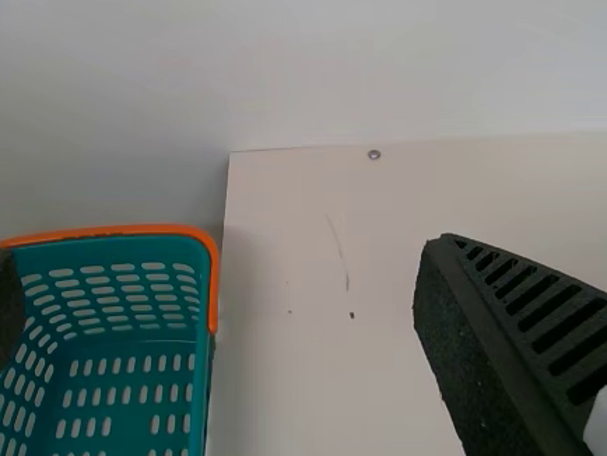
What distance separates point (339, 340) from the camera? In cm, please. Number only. 52.0
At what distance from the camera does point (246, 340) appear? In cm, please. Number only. 52.5
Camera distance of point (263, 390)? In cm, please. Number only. 49.5
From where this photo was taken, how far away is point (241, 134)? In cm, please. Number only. 65.4
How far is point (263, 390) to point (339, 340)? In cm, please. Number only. 8.4
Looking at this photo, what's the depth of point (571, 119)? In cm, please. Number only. 64.5
